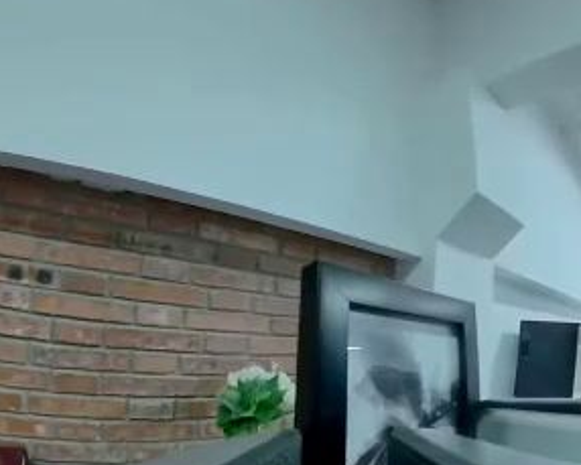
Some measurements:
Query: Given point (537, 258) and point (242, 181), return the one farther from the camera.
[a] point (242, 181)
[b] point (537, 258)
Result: [b] point (537, 258)
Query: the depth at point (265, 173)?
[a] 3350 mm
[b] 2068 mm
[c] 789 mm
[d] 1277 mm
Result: [c] 789 mm
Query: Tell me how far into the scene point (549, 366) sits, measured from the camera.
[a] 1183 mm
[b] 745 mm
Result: [a] 1183 mm
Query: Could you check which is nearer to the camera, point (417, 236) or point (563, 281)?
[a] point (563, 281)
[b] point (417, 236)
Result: [b] point (417, 236)
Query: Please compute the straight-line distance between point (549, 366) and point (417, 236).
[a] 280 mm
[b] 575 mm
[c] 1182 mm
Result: [c] 1182 mm
